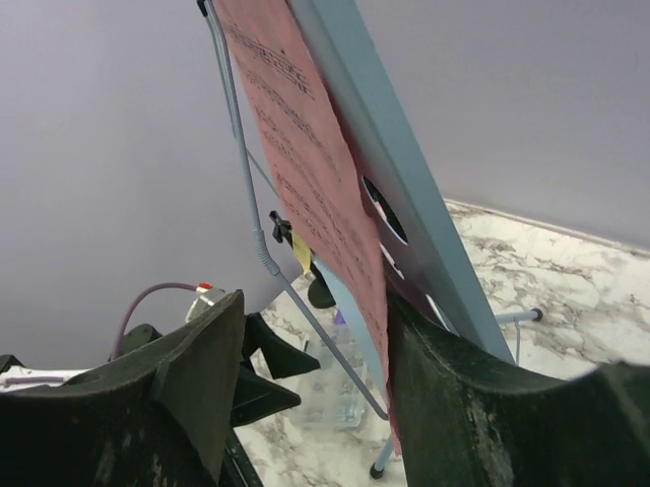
How distant is point (x=492, y=192) from point (x=321, y=308)?
A) 0.69m B) 1.03m C) 0.46m
=> C)
Is point (x=124, y=183) farther from the camera than point (x=321, y=308), or is it the other way around?
A) point (x=321, y=308) B) point (x=124, y=183)
=> A)
camera to point (x=492, y=192) distance pls
A) 0.47m B) 2.77m C) 0.85m D) 1.54m
=> C)
What's the depth of point (x=460, y=196) in this frame?
A) 0.11m B) 0.95m C) 0.47m D) 0.23m
=> B)
Depth estimate for point (x=553, y=365), please.
A) 0.31m B) 0.60m
=> B)
Can you estimate how far point (x=460, y=196) is from point (x=124, y=183)?
A) 0.42m B) 0.74m C) 0.24m
=> B)
Using depth, how far is point (x=137, y=147) from point (x=553, y=365)?
A) 0.84m B) 7.53m C) 3.62m D) 1.74m
=> A)
Depth-wise, point (x=137, y=147) or point (x=244, y=204): which comes first?
A) point (x=244, y=204) B) point (x=137, y=147)
=> B)
